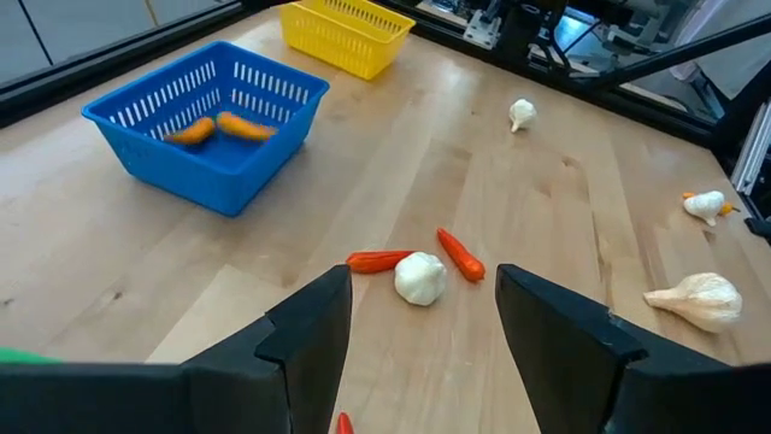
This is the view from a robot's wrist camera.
### Align with the white garlic bulb at pixel (523, 112): left or right?
To grasp the white garlic bulb at pixel (523, 112), the jaws have to slide right.

### How far sideways must you move the gripper to be aligned with the blue basket at pixel (223, 78) (millimetres)?
The arm's lateral step to align the jaws with the blue basket at pixel (223, 78) is 165 mm to the left.

### The blue basket at pixel (223, 78): how far in front of the fingers, along the direction the hand points (millimetres)?
Ignoring sideways offset, the blue basket at pixel (223, 78) is ahead of the fingertips along the approach axis by 288 mm.

### If the hand keeps moving straight where it points, how far until the fingertips are level with the white garlic bulb at pixel (523, 112) (millimetres)?
Along where the gripper points, the separation between its tips and the white garlic bulb at pixel (523, 112) is 407 mm.

### In the robot's wrist image, does the tool tip move up or down to aim at the blue basket at pixel (223, 78)?
In this camera frame, the fingers aim at the blue basket at pixel (223, 78) once they move up.

